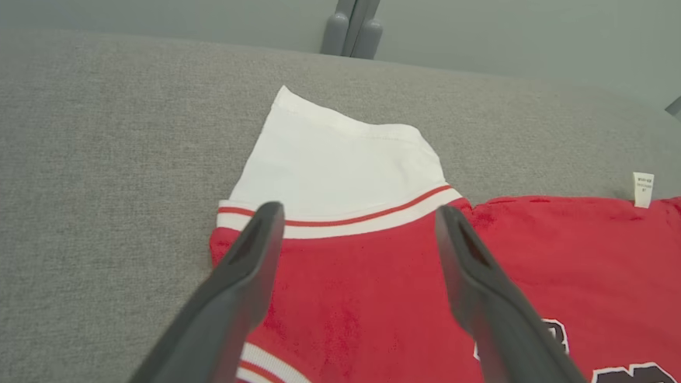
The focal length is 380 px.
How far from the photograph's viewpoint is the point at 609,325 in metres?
0.244

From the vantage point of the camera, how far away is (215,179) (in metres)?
0.232

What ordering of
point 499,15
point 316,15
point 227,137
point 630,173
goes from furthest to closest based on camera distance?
point 499,15 > point 316,15 > point 630,173 > point 227,137

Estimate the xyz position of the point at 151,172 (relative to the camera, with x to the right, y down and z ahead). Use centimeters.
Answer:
(-11.1, -1.1, 22.3)

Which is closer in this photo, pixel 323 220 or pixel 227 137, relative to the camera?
pixel 323 220

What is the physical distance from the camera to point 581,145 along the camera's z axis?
38.2 centimetres

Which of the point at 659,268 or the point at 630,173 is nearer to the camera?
the point at 659,268

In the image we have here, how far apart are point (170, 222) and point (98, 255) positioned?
0.037 metres

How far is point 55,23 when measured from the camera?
584mm

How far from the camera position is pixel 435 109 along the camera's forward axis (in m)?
0.347

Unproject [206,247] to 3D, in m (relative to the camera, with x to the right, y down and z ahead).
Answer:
(-0.072, 0.030, 0.204)

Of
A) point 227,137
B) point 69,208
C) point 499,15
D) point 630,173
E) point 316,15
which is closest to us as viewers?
point 69,208

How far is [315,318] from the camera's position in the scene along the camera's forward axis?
7.57 inches

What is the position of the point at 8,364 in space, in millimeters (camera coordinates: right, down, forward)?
(-138, 72, 152)

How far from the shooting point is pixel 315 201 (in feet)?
0.780

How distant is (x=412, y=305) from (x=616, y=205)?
22.8 cm

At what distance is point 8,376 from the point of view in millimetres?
149

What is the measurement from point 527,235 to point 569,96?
28.5 centimetres

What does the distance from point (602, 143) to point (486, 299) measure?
42.0cm

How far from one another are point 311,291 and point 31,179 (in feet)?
0.534

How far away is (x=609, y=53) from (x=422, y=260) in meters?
0.920

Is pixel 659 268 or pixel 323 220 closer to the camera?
pixel 323 220

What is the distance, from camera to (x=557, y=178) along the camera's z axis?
32.9cm
